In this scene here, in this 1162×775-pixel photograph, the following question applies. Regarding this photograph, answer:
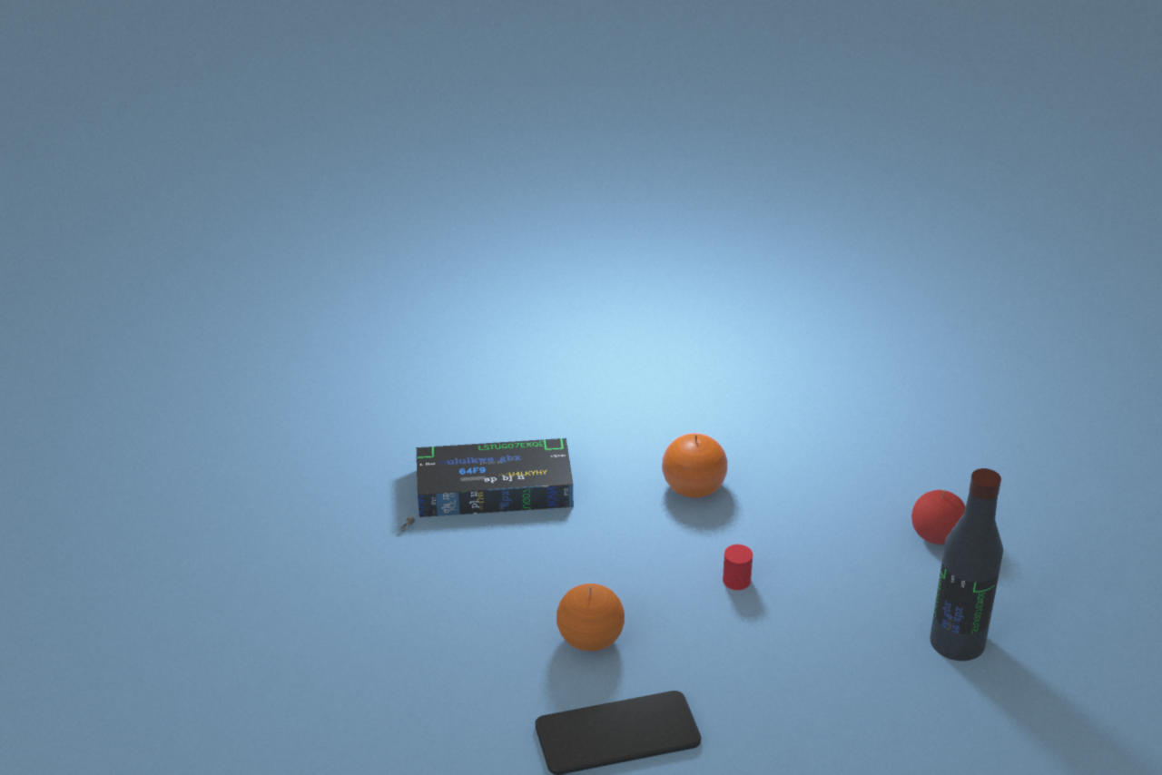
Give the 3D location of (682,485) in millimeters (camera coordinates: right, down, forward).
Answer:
(120, 117, 2034)

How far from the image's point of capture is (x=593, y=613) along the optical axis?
1.820m

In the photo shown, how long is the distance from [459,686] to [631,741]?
0.654 feet

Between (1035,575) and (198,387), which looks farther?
(198,387)

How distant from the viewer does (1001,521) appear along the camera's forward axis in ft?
6.665

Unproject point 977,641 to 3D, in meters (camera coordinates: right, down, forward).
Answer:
(0.424, 0.271, 1.834)

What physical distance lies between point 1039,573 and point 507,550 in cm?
61.1

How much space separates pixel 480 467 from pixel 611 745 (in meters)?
0.442

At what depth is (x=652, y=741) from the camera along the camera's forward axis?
174.6cm

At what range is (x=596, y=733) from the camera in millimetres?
1756

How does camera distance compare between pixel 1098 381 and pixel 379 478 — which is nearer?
pixel 379 478

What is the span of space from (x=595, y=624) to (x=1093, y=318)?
95.4cm

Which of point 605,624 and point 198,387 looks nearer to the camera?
point 605,624

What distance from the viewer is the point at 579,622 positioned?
1.821m

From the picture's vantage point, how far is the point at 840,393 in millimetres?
2238

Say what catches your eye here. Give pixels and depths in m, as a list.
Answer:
- bottle (969, 573): 1.774 m
- box (494, 477): 2.045 m

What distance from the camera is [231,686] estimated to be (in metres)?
1.822

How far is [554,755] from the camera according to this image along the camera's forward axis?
1.732 m
